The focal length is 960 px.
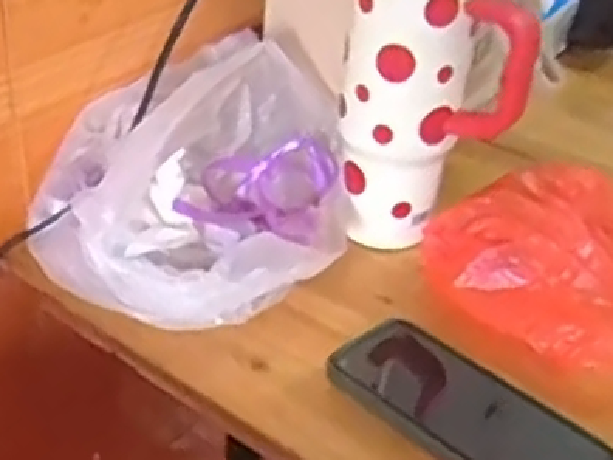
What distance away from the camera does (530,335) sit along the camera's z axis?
613mm

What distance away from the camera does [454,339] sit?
62.0 centimetres

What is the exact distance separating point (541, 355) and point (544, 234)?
81 mm

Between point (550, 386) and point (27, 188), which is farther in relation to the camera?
point (27, 188)

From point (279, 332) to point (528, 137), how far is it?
1.196 ft

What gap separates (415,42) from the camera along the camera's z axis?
0.613 meters

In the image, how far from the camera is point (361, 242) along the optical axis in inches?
27.77

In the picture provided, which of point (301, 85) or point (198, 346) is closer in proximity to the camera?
point (198, 346)

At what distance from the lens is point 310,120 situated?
2.496ft

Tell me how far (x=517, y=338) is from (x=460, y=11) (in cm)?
20.7

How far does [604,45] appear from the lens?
1.012 meters

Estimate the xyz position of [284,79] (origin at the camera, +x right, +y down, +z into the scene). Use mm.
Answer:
(-17, -115, 738)

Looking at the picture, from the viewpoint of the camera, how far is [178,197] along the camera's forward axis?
2.107ft

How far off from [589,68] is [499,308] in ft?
1.587

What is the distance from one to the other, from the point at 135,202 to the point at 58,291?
3.21 inches

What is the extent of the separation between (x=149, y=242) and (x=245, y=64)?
155 mm

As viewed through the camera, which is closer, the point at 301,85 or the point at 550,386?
the point at 550,386

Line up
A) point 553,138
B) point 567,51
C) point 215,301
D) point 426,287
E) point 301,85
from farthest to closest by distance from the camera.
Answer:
1. point 567,51
2. point 553,138
3. point 301,85
4. point 426,287
5. point 215,301

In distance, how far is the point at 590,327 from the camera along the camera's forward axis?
24.08 inches

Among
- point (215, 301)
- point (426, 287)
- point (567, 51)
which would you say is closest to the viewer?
point (215, 301)

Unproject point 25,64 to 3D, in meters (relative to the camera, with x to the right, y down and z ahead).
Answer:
(-0.192, -0.113, 0.649)

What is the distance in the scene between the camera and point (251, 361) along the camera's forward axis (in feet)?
1.970

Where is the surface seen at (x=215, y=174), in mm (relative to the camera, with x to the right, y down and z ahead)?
(-67, -41, 709)
